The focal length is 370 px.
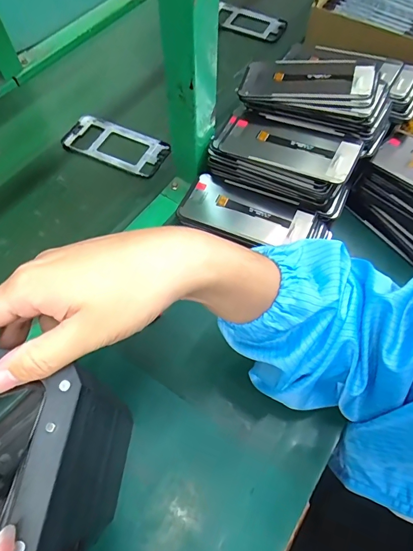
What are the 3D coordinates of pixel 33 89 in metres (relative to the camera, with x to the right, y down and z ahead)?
(-0.312, -0.336, 0.677)

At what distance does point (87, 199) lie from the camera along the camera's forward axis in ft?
1.76

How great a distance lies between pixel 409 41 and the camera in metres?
0.56

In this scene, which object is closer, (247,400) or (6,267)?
(247,400)

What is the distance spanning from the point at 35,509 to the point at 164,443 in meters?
0.20

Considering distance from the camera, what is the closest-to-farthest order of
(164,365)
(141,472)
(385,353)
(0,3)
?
(385,353)
(141,472)
(164,365)
(0,3)

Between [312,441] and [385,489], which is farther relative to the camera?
[312,441]

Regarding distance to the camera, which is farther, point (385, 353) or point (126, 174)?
point (126, 174)

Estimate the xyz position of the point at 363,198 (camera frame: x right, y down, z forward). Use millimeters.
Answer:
(205, -101, 488)

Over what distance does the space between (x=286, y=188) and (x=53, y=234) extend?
31.3 cm

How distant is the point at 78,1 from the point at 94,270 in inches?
23.62

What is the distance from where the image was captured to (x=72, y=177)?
1.824ft

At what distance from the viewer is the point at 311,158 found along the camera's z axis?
43.2 centimetres

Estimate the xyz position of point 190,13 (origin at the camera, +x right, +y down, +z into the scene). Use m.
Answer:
(-0.014, -0.229, 0.328)

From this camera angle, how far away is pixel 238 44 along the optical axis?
0.73 m

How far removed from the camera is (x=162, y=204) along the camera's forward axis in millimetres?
519

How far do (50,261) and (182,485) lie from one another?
266 mm

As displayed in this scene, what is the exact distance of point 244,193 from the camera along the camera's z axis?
0.49 metres

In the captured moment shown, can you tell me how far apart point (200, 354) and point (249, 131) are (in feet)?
0.92

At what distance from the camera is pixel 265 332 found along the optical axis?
0.28 meters

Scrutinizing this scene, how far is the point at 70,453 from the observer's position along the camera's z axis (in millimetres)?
214

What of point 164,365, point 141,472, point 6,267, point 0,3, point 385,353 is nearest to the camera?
point 385,353

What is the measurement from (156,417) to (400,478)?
22.5 centimetres
